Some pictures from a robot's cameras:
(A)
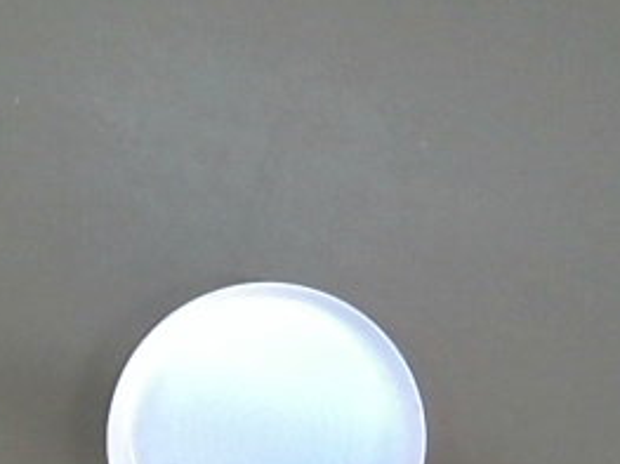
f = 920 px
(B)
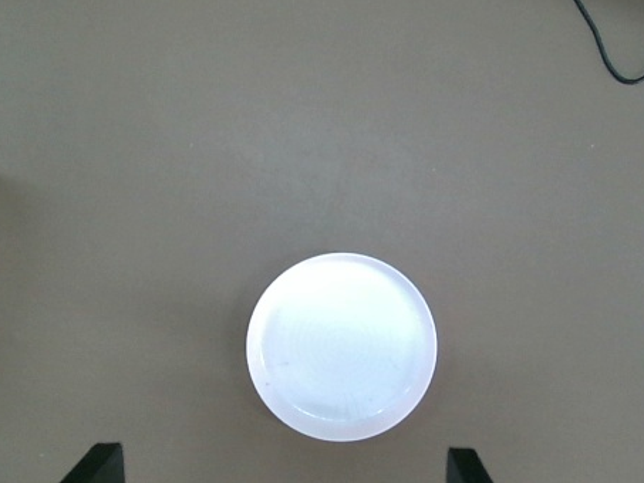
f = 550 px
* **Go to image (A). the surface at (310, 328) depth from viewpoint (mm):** 532
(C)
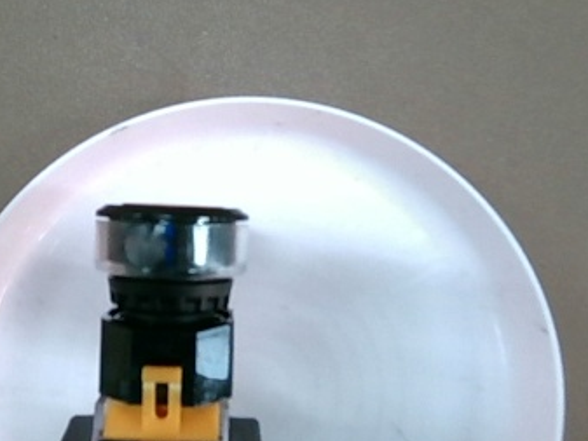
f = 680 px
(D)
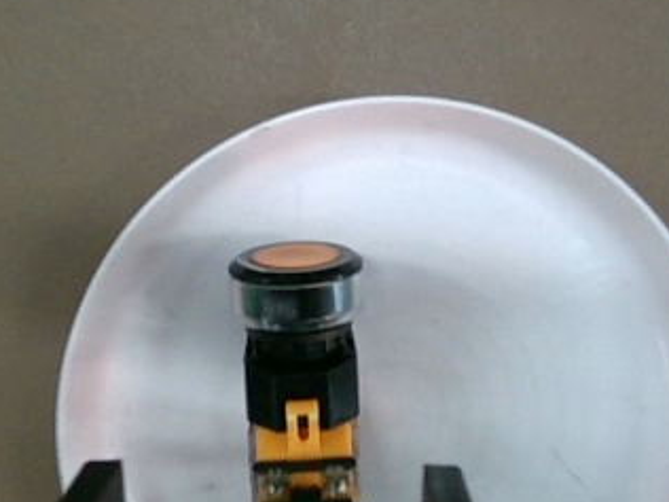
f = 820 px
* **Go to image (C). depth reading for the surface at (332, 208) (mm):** 204
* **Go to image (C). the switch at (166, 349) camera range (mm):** 120
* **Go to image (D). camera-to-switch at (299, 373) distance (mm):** 203
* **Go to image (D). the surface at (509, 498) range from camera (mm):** 240
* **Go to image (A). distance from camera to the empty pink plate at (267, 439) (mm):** 533
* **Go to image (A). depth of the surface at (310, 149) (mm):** 547
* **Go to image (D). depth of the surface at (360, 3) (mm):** 229
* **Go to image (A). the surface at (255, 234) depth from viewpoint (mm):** 543
